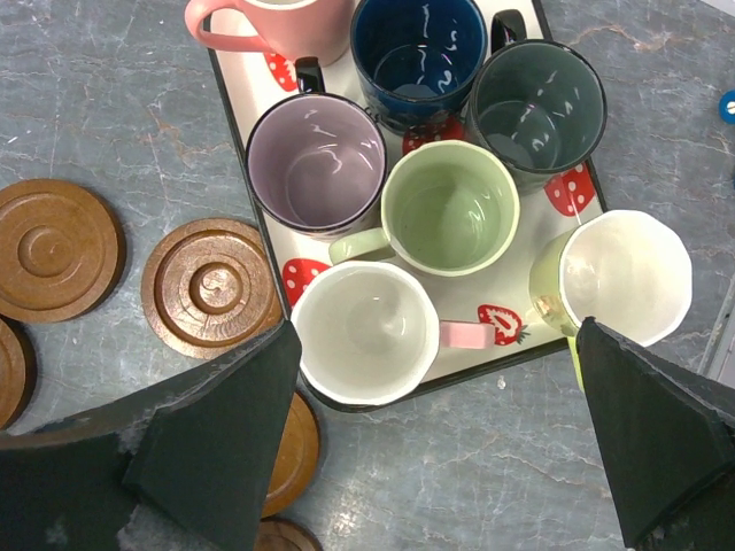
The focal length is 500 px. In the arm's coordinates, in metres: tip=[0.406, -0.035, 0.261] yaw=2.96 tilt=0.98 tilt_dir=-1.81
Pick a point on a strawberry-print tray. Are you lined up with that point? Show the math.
Strawberry-print tray: at (487, 295)
Spot straight below the gripper: (418, 327)
Gap right in the image ≈ 0.058 m
Gap up in the image ≈ 0.025 m
Image right, in the arm's axes = (cos(yaw), sin(yaw)) = (cos(2.96), sin(2.96)) = (-0.984, 0.181)
Image up, in the arm's axes = (-sin(yaw), cos(yaw)) = (-0.181, -0.984)
Move = gap right × image right + gap up × image up = 0.058 × (-0.984, 0.181) + 0.025 × (-0.181, -0.984) = (-0.062, -0.014) m
Target = tip + move = (0.406, -0.035) + (-0.062, -0.014) = (0.344, -0.049) m
Length of the move = √((-0.062)² + (-0.014)²) = 0.064 m
Lined up (within 0.02 m)? 0.064 ≥ 0.02, so no
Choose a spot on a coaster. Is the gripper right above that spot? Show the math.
Coaster: at (45, 238)
Spot straight below the gripper: (418, 327)
Gap right in the image ≈ -0.282 m
Gap up in the image ≈ 0.068 m
Image right, in the arm's axes = (cos(yaw), sin(yaw)) = (cos(2.96), sin(2.96)) = (-0.984, 0.181)
Image up, in the arm's axes = (-sin(yaw), cos(yaw)) = (-0.181, -0.984)
Move = gap right × image right + gap up × image up = -0.282 × (-0.984, 0.181) + 0.068 × (-0.181, -0.984) = (0.265, -0.118) m
Target = tip + move = (0.406, -0.035) + (0.265, -0.118) = (0.671, -0.153) m
Length of the move = √(0.265² + (-0.118)²) = 0.290 m
Lined up (within 0.02 m)? 0.290 ≥ 0.02, so no
